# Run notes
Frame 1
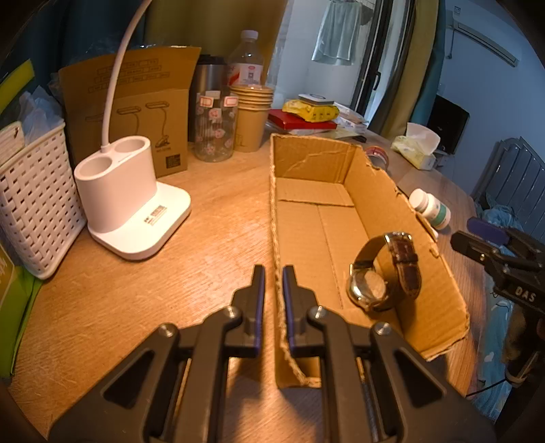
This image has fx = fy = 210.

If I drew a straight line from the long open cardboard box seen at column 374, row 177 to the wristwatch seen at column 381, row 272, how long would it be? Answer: roughly 10.7 cm
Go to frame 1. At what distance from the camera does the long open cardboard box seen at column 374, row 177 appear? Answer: roughly 21.7 cm
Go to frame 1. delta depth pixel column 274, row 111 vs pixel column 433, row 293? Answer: roughly 34.0 cm
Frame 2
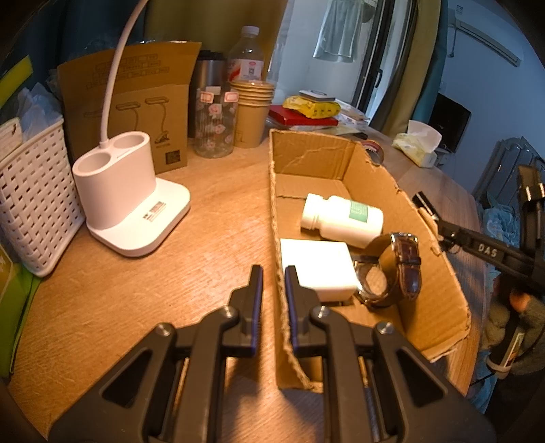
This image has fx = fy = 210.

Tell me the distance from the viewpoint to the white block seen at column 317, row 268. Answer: roughly 14.2 cm
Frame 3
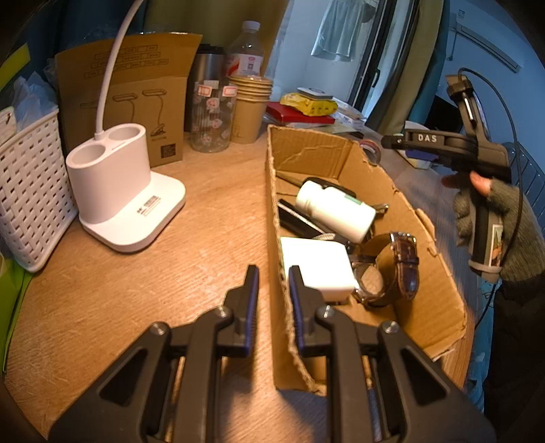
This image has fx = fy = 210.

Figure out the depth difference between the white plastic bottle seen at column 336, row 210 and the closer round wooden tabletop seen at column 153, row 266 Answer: roughly 3.9 cm
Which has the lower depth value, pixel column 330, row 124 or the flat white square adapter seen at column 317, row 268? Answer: the flat white square adapter seen at column 317, row 268
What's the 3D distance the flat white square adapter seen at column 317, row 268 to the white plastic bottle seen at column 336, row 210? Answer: roughly 6.6 cm
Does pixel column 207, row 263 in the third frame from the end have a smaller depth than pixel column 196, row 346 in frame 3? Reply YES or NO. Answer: NO
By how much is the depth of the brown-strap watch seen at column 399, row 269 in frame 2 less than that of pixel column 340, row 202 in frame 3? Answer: 7.3 cm
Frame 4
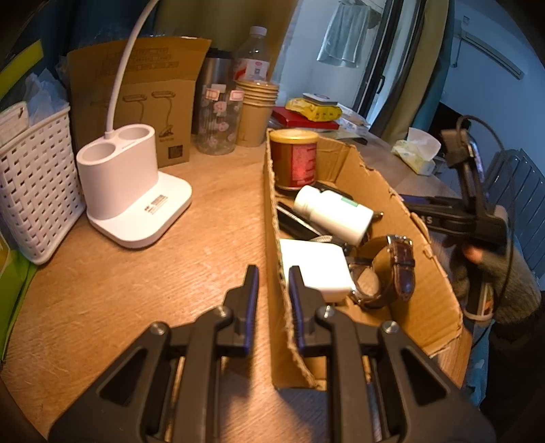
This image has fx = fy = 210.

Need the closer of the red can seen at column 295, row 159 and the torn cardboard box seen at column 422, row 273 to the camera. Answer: the torn cardboard box
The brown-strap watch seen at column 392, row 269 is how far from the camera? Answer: roughly 12.2 cm
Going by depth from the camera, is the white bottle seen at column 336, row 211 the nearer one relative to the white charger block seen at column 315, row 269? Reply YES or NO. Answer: NO
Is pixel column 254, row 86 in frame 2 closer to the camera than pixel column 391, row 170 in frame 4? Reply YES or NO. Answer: YES
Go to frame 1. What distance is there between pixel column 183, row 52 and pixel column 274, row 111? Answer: roughly 33.1 cm
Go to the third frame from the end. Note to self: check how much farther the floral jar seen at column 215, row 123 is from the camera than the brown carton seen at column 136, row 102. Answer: roughly 9.1 cm
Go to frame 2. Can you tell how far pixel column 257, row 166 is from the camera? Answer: roughly 30.1 cm
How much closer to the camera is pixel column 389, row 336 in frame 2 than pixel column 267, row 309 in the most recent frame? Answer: 8.7 cm
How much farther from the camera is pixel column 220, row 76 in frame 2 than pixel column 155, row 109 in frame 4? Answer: 10.4 cm
